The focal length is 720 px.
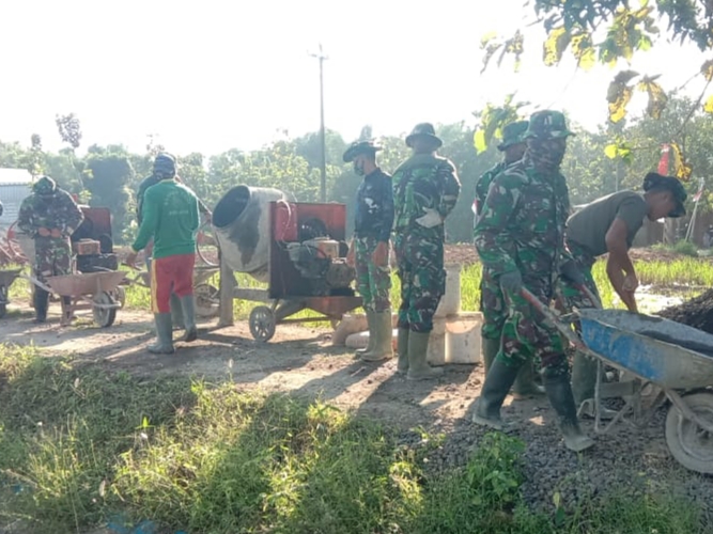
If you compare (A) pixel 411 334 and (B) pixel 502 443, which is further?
(A) pixel 411 334

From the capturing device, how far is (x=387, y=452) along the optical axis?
4091 millimetres

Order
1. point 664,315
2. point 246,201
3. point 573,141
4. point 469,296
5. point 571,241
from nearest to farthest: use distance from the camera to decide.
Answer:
point 571,241, point 664,315, point 246,201, point 469,296, point 573,141

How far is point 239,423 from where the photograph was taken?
4721mm

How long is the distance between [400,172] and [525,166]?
5.11 feet

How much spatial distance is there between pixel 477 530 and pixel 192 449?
1.83 metres

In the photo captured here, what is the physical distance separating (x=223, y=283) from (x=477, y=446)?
4871mm

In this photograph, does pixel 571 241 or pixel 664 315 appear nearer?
pixel 571 241

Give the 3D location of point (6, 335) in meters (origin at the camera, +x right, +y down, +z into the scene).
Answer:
(-3.99, 0.79, 8.09)

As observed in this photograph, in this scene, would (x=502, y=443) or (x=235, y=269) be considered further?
(x=235, y=269)

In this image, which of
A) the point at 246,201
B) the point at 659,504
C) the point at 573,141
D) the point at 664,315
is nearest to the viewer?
the point at 659,504

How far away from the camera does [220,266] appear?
8.14m

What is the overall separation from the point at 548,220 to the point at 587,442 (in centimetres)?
124

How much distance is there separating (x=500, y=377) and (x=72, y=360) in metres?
4.08

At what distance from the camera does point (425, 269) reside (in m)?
5.52

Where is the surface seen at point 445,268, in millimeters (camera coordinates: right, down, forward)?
(732, 13, 5984)

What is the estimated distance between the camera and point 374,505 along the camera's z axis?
3.64m

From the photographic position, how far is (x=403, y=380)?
5.67 metres

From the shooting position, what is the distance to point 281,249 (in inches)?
279

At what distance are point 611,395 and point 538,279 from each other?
0.90 meters

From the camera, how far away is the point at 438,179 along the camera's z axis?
5.56m

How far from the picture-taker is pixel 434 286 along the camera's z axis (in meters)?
5.54

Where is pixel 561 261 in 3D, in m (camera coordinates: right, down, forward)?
(1.27, -0.04, 4.51)
